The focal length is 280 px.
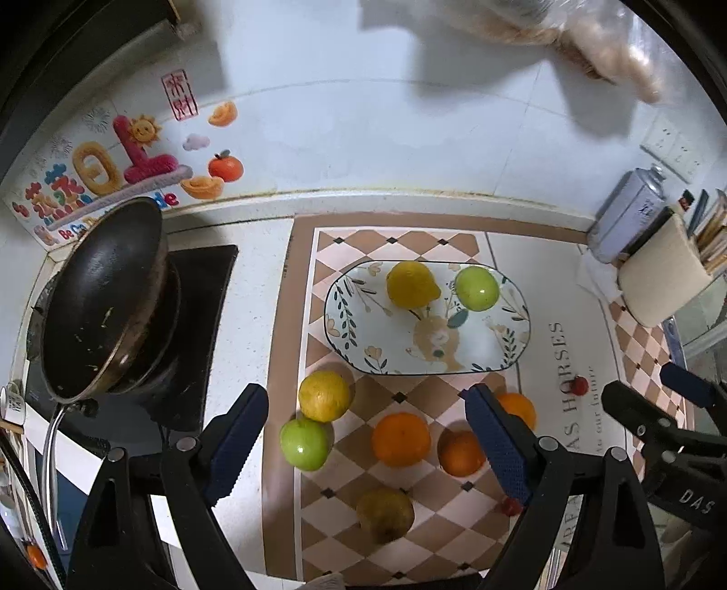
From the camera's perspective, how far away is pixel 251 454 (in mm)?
286

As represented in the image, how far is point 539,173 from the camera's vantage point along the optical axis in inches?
14.83

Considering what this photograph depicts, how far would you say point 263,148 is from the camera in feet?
1.169

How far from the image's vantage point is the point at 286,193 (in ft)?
1.441

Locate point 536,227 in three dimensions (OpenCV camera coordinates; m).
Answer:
(0.340, -0.138, 0.465)

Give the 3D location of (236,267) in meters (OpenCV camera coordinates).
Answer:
(-0.207, -0.046, 0.422)

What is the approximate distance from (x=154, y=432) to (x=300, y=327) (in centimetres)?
28.1

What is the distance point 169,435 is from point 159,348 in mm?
128

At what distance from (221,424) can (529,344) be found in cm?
40.0

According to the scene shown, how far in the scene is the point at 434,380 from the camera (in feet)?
1.091

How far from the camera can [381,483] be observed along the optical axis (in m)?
0.271

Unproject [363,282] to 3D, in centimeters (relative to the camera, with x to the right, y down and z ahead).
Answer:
(0.0, -1.8, 38.6)

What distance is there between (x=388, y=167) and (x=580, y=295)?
1.319ft

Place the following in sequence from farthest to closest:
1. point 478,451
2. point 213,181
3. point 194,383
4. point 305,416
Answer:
1. point 213,181
2. point 194,383
3. point 305,416
4. point 478,451

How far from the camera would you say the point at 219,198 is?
435 mm

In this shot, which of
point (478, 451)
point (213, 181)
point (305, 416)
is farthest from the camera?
point (213, 181)

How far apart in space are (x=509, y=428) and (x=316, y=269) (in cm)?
36.9

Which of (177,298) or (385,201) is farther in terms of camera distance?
(385,201)

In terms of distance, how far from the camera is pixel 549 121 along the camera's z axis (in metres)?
0.285

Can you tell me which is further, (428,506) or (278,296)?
(278,296)

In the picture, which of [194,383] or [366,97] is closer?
[366,97]

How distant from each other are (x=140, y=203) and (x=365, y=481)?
493mm

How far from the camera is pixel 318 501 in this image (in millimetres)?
259
